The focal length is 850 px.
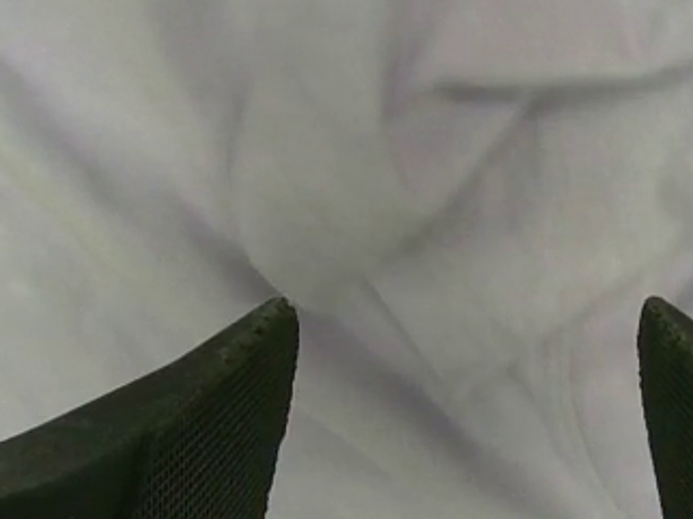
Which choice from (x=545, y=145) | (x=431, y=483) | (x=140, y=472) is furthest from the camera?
(x=431, y=483)

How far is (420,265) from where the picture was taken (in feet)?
0.730

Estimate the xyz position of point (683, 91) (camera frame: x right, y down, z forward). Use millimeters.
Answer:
(85, -42, 201)

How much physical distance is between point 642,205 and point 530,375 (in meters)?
0.055

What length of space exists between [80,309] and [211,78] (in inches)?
2.80

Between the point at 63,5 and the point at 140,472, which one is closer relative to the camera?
the point at 140,472

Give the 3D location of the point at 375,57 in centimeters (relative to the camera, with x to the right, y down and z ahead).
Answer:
(0.7, -5.0, 20.7)

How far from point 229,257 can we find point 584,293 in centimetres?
9.4

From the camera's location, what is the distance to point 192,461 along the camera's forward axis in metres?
0.101

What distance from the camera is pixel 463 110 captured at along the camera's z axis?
0.686 ft

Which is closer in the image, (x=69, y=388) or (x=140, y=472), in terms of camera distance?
(x=140, y=472)

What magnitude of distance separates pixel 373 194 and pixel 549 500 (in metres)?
0.102

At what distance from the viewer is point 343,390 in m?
0.235

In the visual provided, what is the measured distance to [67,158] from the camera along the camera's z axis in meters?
0.223

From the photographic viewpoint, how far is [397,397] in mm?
234

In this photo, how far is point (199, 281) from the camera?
0.752 feet

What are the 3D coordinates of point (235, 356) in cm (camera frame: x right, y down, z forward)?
(-1.4, 1.3, 11.8)

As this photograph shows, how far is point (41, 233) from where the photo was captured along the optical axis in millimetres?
230

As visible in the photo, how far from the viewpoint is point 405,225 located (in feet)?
0.720

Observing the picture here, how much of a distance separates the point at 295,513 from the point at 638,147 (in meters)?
0.139

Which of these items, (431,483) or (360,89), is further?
(431,483)

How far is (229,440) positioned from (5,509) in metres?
0.052

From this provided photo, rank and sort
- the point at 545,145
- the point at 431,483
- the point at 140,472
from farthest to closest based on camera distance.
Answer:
the point at 431,483, the point at 545,145, the point at 140,472
